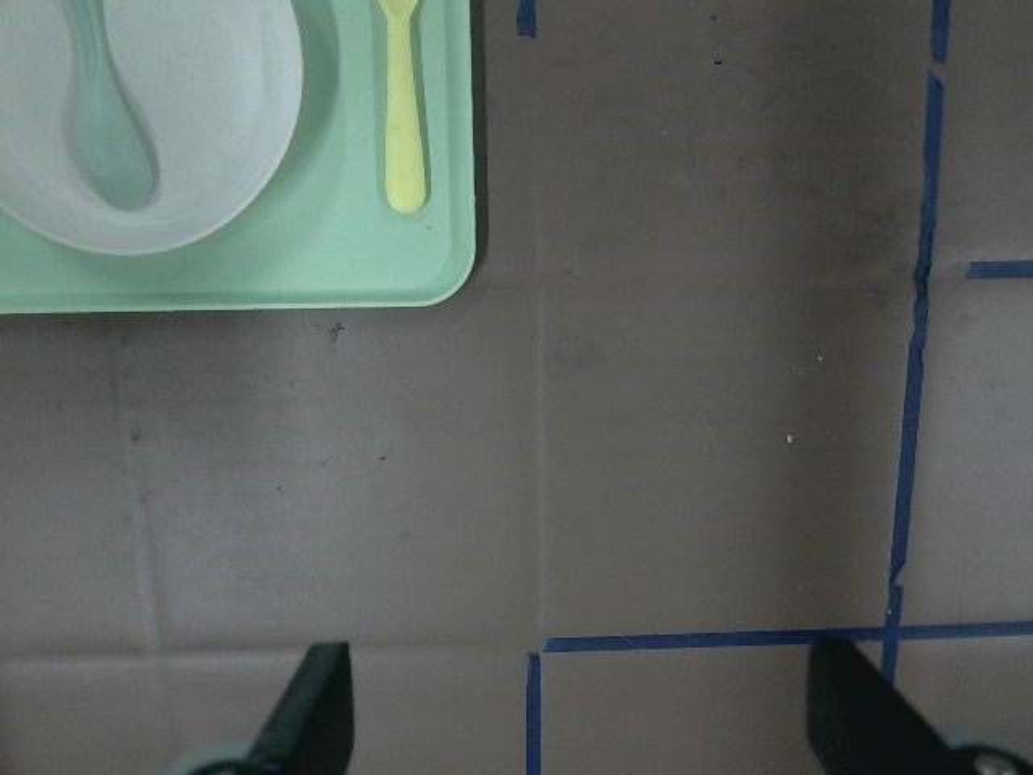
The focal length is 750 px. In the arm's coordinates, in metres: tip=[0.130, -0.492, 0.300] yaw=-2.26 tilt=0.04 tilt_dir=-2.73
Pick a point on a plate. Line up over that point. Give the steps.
Plate: at (212, 146)
Going straight down, the gripper lands at: (525, 423)
Error right in the picture ≈ -0.172 m
Error up in the picture ≈ 0.167 m
Picture right, in the arm's axes = (cos(yaw), sin(yaw)) = (cos(-2.26), sin(-2.26)) = (-0.636, -0.772)
Picture up, in the arm's axes = (-sin(yaw), cos(yaw)) = (0.772, -0.636)
Move = error right × picture right + error up × picture up = -0.172 × (-0.636, -0.772) + 0.167 × (0.772, -0.636) = (0.238, 0.027) m
Target = tip + move = (0.130, -0.492) + (0.238, 0.027) = (0.368, -0.465) m
Distance to move = √(0.238² + 0.027²) = 0.240 m
Lined up before moving (within 0.02 m)? 0.240 ≥ 0.02, so no
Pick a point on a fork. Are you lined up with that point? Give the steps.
Fork: at (405, 113)
Going straight down, the gripper lands at: (525, 423)
Error right in the picture ≈ -0.063 m
Error up in the picture ≈ 0.182 m
Picture right, in the arm's axes = (cos(yaw), sin(yaw)) = (cos(-2.26), sin(-2.26)) = (-0.636, -0.772)
Picture up, in the arm's axes = (-sin(yaw), cos(yaw)) = (0.772, -0.636)
Move = error right × picture right + error up × picture up = -0.063 × (-0.636, -0.772) + 0.182 × (0.772, -0.636) = (0.181, -0.067) m
Target = tip + move = (0.130, -0.492) + (0.181, -0.067) = (0.311, -0.559) m
Distance to move = √(0.181² + (-0.067)²) = 0.193 m
Lined up (within 0.02 m)? 0.193 ≥ 0.02, so no
